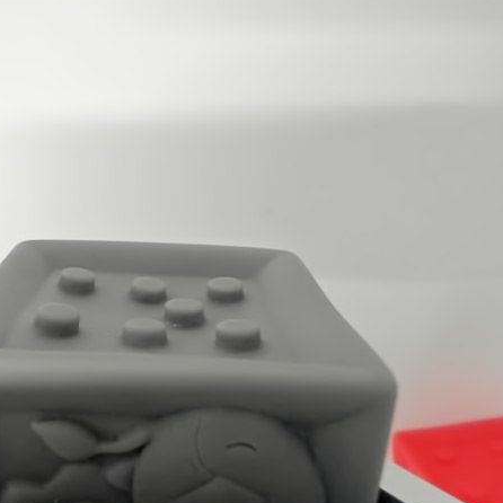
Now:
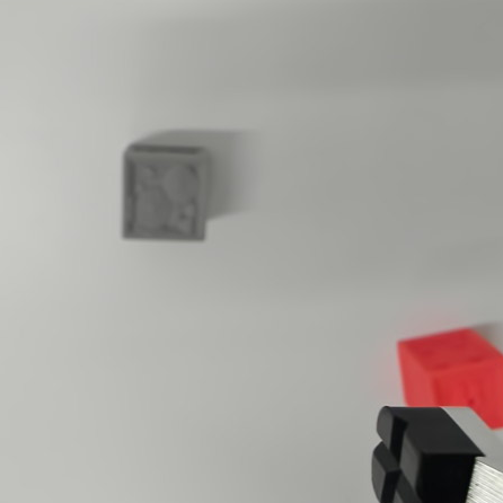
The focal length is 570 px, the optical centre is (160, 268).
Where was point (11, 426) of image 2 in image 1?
out of view
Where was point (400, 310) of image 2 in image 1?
[405, 380]
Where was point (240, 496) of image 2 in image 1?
out of view
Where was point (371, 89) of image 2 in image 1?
out of view
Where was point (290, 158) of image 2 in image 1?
[217, 77]
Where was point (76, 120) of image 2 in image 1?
out of view
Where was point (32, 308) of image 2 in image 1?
out of view
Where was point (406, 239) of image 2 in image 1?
[426, 252]
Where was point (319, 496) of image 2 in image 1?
out of view
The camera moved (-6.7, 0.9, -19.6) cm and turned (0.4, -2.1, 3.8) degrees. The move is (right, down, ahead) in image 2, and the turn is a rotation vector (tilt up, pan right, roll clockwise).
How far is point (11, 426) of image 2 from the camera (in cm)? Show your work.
Same point in image 1: out of view, so can't triangulate
Depth by eye ≈ 46.2 cm
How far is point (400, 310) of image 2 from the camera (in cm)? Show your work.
Same point in image 1: (405, 380)
Lens distortion: small
Without the rotation = (405, 380) rotated by (-0.4, 2.1, -3.8) degrees = (438, 369)
Parallax in y = 369 − 310 = 59 px
Pixels from centre = 369 − 268 = 101 px
Depth = (focal length × move down − pixels from centre × move ahead) / parallax = (570 × 0.9 − 101 × (-19.6)) / 59 = (513 − (-1979.6)) / 59 = 2492.6 / 59 = 42.2 cm
